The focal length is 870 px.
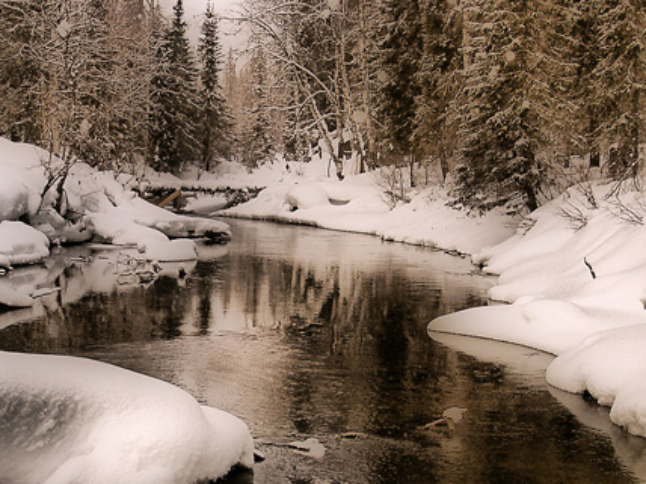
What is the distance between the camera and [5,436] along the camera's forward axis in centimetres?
657

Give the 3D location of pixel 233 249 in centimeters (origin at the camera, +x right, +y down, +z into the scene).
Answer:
(-295, 26, 2844)

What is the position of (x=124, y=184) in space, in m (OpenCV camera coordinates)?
(-8.21, -2.35, 35.91)

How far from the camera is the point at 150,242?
26051 mm

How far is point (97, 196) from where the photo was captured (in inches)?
1195

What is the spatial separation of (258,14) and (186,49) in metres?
21.4

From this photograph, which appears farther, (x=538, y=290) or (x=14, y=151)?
(x=14, y=151)

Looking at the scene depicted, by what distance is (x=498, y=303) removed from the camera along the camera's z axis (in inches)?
700

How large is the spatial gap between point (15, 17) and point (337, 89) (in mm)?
15601

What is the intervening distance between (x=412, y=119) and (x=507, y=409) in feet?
80.2

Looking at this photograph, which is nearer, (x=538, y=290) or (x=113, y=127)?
(x=538, y=290)

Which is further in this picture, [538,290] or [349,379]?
[538,290]

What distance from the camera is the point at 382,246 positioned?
30.2 meters

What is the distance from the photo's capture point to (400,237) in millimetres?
32171

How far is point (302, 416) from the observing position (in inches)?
397

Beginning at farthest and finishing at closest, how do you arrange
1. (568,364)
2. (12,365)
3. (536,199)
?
(536,199)
(568,364)
(12,365)

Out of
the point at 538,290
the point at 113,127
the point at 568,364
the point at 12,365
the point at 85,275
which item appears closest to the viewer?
the point at 12,365

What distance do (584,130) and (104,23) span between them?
17412 millimetres

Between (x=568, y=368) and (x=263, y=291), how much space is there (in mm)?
9065

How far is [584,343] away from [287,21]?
110ft

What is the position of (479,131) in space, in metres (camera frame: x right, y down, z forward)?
(4.45, -3.12, 25.15)

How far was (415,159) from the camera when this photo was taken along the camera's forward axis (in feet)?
114

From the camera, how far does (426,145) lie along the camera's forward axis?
33.0m
